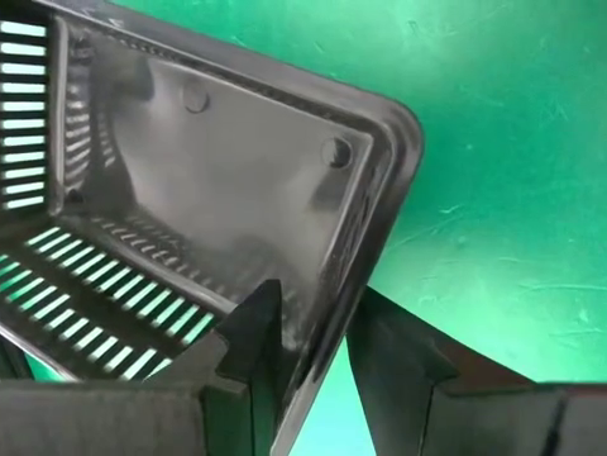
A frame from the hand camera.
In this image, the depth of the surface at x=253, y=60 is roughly 3.1 inches.
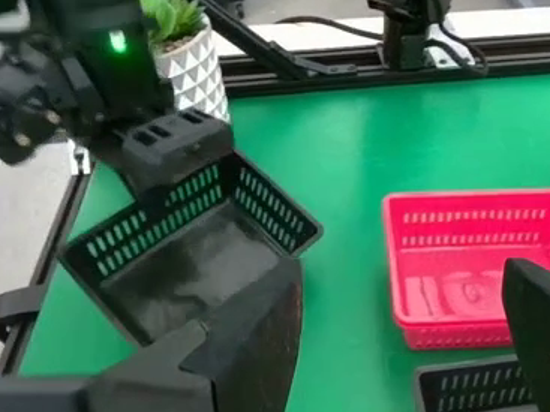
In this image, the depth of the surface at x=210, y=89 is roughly 18.8 inches.
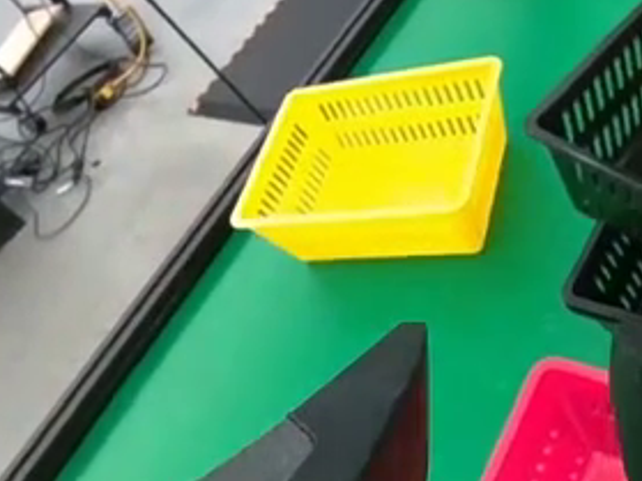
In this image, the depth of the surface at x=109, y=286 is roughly 82.9 inches.
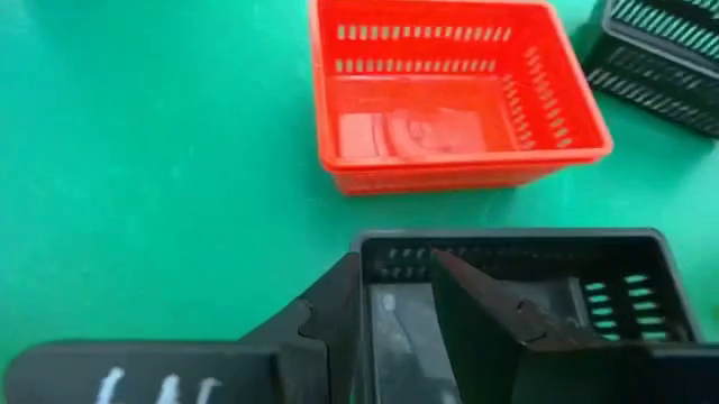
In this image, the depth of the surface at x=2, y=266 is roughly 7.3 inches.
